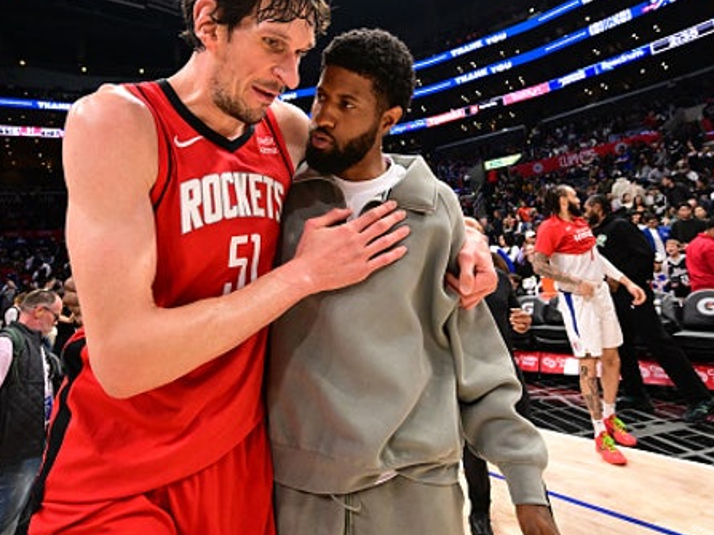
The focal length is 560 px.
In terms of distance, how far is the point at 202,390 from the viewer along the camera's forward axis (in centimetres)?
108

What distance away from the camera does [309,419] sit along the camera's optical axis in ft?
3.87

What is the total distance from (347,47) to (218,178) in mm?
531

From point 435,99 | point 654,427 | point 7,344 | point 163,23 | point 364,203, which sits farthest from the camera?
point 435,99

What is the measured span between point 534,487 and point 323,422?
20.0 inches

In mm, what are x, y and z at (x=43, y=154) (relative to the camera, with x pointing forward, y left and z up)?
(25477, 14838, 5383)

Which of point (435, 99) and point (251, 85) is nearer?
point (251, 85)

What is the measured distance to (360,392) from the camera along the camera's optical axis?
46.8 inches

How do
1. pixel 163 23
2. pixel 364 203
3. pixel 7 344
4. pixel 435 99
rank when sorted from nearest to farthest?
pixel 364 203
pixel 7 344
pixel 163 23
pixel 435 99

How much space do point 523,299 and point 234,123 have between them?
22.6 feet

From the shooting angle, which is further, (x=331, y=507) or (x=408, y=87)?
(x=408, y=87)

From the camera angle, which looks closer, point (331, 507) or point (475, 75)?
point (331, 507)

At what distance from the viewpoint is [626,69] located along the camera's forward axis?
21.6 m

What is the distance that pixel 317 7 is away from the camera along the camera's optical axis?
130cm

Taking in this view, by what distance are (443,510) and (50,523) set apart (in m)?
0.82

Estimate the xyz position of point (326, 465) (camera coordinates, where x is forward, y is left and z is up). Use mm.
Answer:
(1159, 65, -411)

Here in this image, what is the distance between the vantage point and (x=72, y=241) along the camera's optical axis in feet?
3.05

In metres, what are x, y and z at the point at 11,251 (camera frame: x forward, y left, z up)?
(22.51, 14.57, 0.68)

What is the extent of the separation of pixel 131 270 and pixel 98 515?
475 millimetres

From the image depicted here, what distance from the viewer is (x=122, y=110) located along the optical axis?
1027mm

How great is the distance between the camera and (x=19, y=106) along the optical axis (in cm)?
2170

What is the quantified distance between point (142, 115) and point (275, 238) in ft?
1.28

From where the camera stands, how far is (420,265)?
4.25 ft
